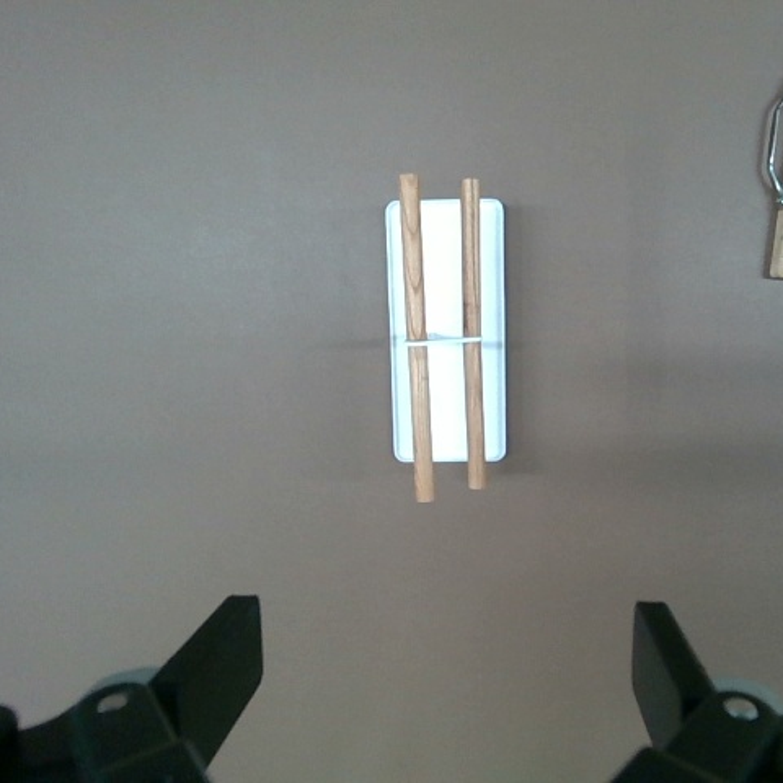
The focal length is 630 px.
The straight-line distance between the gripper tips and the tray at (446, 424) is 42 cm.
